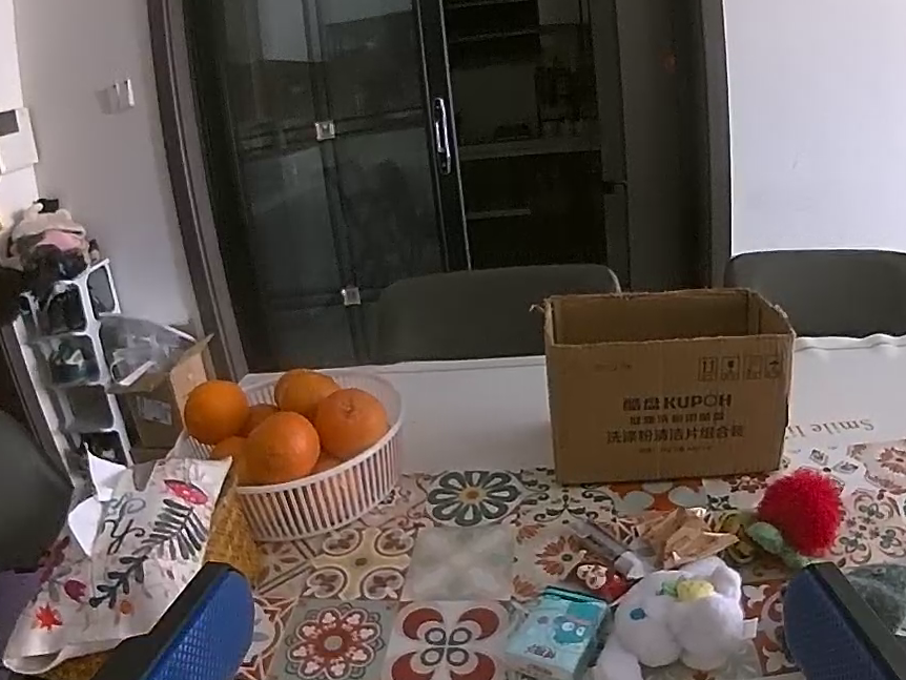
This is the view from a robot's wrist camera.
The open cardboard box at column 668, row 397 is smaller than the small light-blue packet at column 550, row 629 in real life: false or true?
Answer:
false
Suppose the image is cut in two down the middle and only the right piece is saved. Is the red pompom flower at column 802, row 511 in the saved piece?
Answer:
yes
